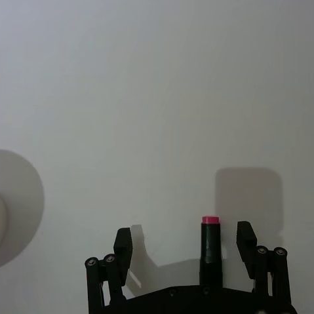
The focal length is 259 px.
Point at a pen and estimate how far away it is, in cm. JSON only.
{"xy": [210, 251], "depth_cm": 18.3}
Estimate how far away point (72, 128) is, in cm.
22.7
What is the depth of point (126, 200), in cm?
21.1
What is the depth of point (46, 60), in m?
0.246
